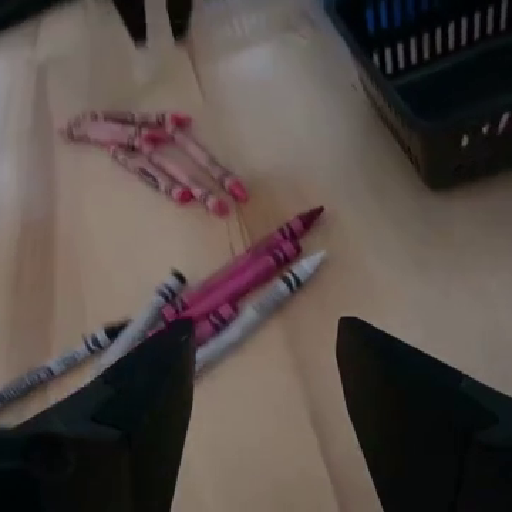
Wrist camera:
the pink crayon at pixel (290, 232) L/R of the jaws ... right
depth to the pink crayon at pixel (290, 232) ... 21.5 cm
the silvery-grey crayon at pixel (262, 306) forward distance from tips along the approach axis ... 8.2 cm
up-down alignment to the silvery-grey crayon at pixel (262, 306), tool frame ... down 3.1 cm
